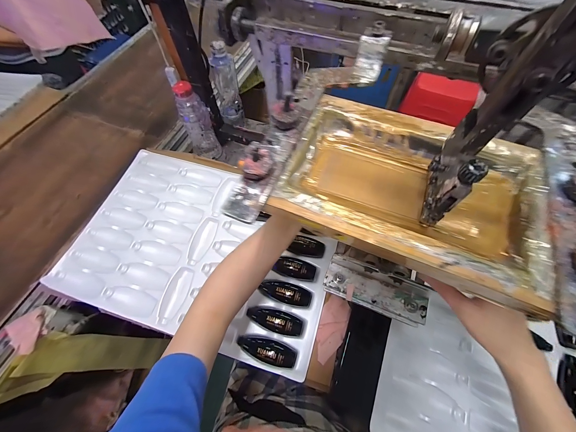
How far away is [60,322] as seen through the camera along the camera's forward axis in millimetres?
560

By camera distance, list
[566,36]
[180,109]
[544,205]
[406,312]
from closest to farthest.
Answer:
[566,36] < [544,205] < [406,312] < [180,109]

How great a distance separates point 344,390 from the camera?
0.580 m

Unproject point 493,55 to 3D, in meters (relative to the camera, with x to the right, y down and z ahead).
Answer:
(0.124, -0.097, 0.147)

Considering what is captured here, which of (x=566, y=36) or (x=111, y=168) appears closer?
(x=566, y=36)

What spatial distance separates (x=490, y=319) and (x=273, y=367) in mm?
318

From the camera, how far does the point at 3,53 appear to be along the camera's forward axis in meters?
1.233

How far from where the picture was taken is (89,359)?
66.7 centimetres

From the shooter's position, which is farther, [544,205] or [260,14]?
[260,14]

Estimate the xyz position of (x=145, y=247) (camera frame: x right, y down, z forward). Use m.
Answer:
(-0.313, 0.068, 0.534)

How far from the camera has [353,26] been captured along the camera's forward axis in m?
0.313

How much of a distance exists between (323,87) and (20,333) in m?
0.769

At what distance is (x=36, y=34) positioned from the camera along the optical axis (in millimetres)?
372

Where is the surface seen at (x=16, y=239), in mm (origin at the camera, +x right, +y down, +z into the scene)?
(-732, 63, 656)

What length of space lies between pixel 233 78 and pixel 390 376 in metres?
0.695

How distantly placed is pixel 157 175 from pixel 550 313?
27.25 inches

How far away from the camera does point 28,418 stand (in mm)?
584

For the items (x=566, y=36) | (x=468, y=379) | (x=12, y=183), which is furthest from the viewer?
(x=12, y=183)

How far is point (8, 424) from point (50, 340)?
224mm

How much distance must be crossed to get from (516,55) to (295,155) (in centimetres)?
16.8

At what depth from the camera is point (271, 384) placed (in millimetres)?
566

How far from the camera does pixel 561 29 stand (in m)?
0.117

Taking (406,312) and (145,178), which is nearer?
(406,312)
